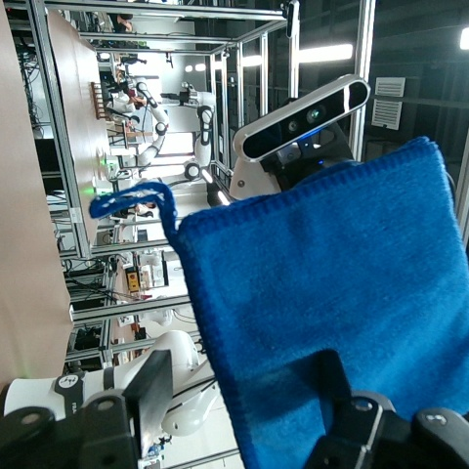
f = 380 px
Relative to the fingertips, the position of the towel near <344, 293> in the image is higher.
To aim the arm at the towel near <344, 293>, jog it 40 millimeters to the right and 42 millimeters up.
